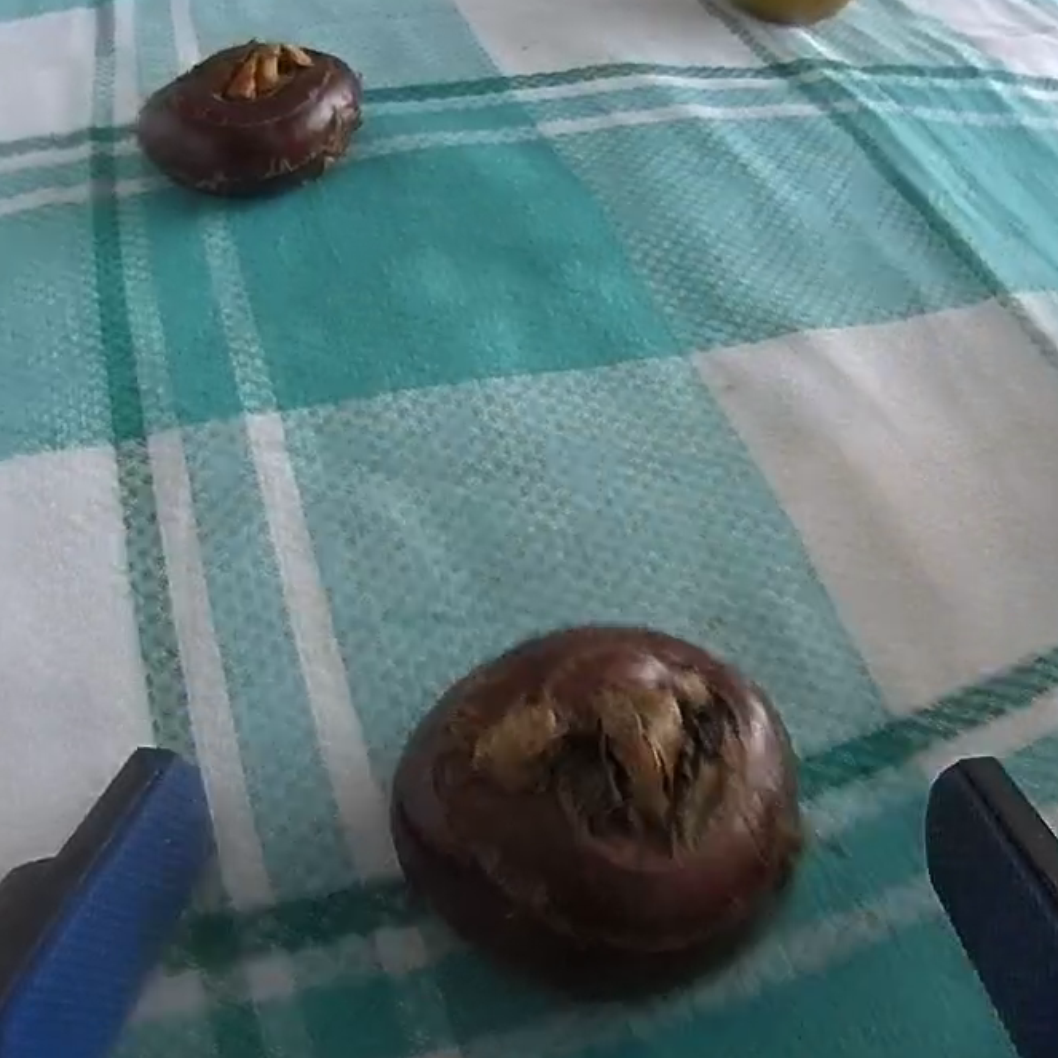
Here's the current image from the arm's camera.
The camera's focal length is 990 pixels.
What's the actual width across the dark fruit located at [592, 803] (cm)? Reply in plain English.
Measured across, the dark fruit located at [592, 803] comes to 4.4 centimetres.
